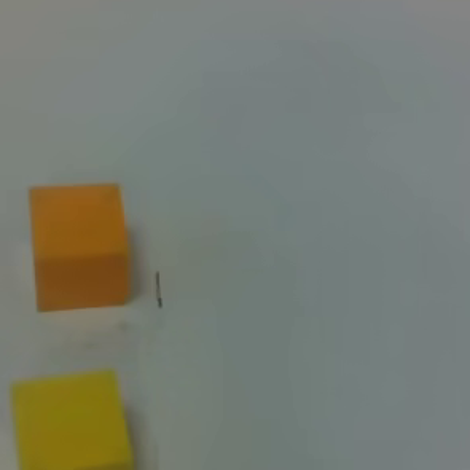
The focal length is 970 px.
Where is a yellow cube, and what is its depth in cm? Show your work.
Pixel: (70, 443)
Endpoints: (18, 452), (130, 438)
Size in pixels = √((130 - 18)² + (452 - 438)²) = 113 px
Physical size ≈ 4.1 cm
Depth = focal length · physical size / size in pixels = 970 · 4.1 / 113 = 35.2 cm
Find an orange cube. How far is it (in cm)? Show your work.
Pixel: (78, 244)
Endpoints: (77, 187), (85, 308)
Size in pixels = √((85 - 77)² + (308 - 187)²) = 121 px
Physical size ≈ 5.5 cm
Depth = focal length · physical size / size in pixels = 970 · 5.5 / 121 = 44.1 cm
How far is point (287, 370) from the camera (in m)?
0.441
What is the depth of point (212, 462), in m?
0.407
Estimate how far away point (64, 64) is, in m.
0.555
